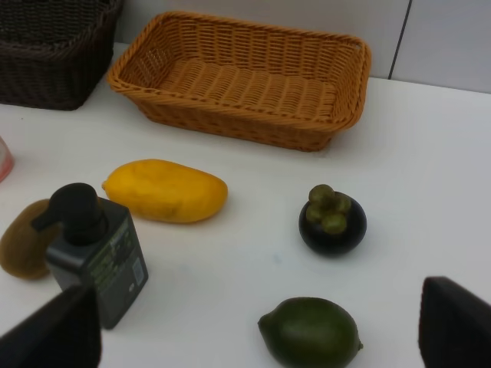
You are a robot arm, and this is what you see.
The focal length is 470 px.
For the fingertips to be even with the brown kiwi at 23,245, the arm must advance 0.262 m.
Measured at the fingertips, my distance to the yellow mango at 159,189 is 0.347 m.
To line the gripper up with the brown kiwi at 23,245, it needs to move 0.188 m left.
